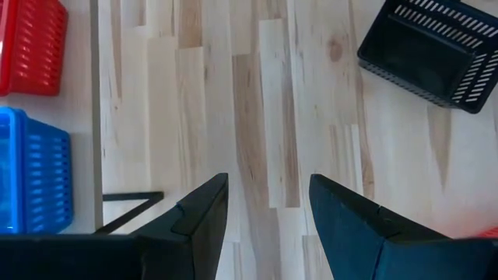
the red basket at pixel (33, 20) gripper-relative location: Left by 19.3 centimetres / up by 8.0 centimetres / forward by 13.4 centimetres
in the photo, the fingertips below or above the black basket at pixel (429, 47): Below
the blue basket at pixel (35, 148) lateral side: Left
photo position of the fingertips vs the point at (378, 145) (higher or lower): Lower
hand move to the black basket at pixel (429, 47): Right by 24.1 centimetres / up by 6.2 centimetres / forward by 28.0 centimetres
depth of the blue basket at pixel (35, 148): 19.7 centimetres
